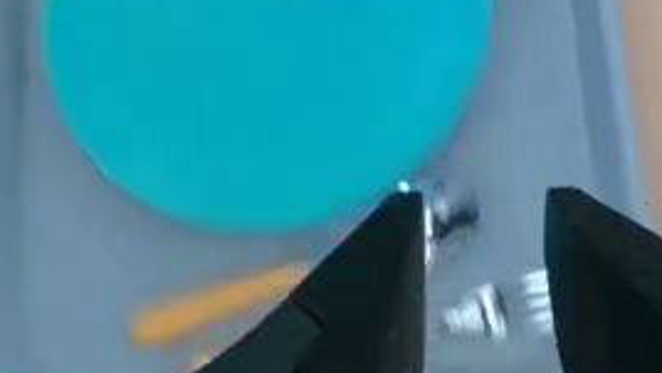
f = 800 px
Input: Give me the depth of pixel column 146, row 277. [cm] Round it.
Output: 46 centimeters.
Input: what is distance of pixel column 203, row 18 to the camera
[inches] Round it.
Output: It's about 18 inches away.
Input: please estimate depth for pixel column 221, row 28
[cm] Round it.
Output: That's 46 centimeters.
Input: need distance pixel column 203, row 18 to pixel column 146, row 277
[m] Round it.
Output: roughly 0.15 meters
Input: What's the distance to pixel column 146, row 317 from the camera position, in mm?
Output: About 453 millimeters from the camera.
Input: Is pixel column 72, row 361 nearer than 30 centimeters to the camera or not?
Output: no
